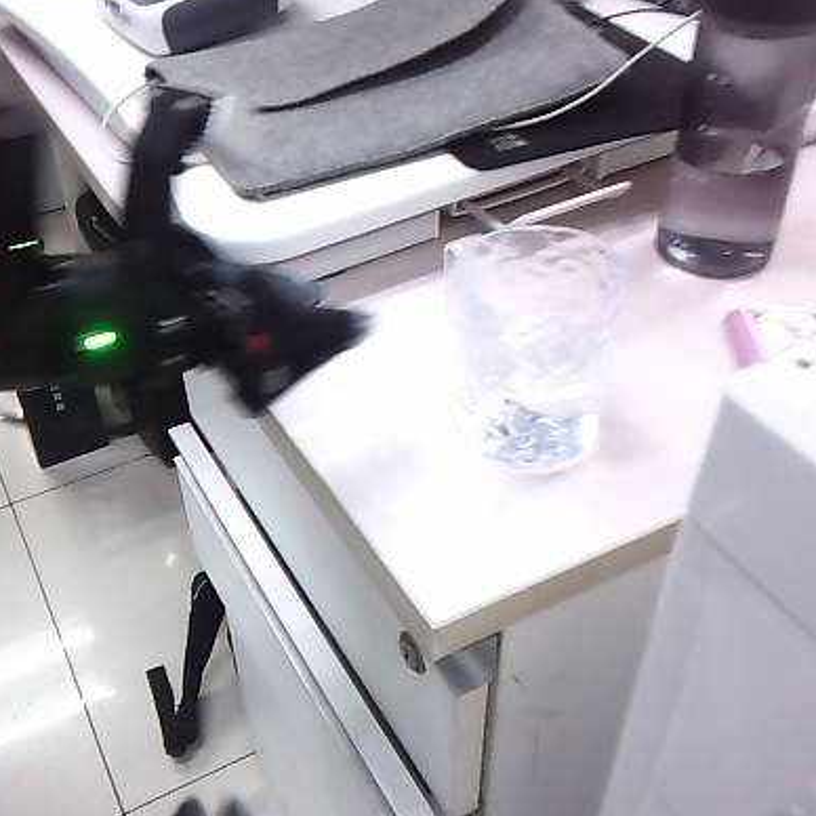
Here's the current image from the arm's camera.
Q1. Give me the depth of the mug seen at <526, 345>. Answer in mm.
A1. 434 millimetres

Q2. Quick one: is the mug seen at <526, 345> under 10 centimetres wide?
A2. yes

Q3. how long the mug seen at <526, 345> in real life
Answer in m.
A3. 0.124 metres

